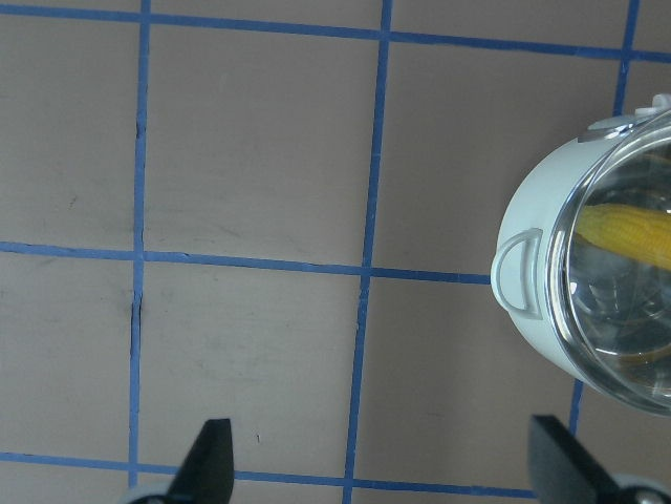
how far is the lid off the gripper centerline, left or right?

The left/right displacement of the lid relative to the tool tip is 0.248 metres right.

Q: in the tool frame, how should the end effector translate to align with the corn?

Getting the TCP in line with the corn takes 0.236 metres right and 0.050 metres up.

What advance is still needed to bring the fingertips level with the lid?

In the gripper's forward direction, the gap from the tips to the lid measures 0.307 metres.

Still short of the corn after the jaws advance 0.13 metres straight ahead? True or false?

true

